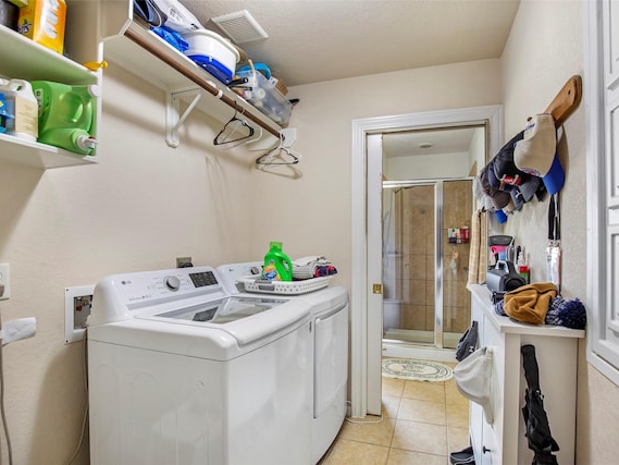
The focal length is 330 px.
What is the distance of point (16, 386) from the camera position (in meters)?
1.15

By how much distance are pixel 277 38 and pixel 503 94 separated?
142 centimetres

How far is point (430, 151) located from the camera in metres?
4.15

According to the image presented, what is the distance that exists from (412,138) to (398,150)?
0.46 metres

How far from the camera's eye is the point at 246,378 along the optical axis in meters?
1.09

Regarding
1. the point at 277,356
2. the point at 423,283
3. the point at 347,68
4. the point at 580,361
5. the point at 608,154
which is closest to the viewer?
the point at 608,154

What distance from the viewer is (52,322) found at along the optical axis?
4.11 ft

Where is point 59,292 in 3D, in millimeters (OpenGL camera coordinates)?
(-924, -222, -1274)

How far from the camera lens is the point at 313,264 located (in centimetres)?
202

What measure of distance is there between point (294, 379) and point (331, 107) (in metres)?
1.85

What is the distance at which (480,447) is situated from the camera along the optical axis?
144 centimetres

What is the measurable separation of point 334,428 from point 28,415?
4.74 ft

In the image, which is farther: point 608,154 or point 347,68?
point 347,68

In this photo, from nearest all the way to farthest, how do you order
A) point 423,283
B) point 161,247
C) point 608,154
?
1. point 608,154
2. point 161,247
3. point 423,283

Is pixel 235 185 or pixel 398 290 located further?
pixel 398 290

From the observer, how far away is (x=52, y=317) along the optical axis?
1.25m

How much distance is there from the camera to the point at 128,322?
1204 millimetres

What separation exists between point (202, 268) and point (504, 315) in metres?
1.43

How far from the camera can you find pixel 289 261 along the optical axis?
1.97m

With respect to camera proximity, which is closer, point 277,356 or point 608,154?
point 608,154

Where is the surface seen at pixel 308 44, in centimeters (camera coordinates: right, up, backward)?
(0, 112, -198)

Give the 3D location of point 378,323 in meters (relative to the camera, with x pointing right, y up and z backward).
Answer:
(0.48, -0.64, -2.29)

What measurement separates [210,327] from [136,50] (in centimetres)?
121
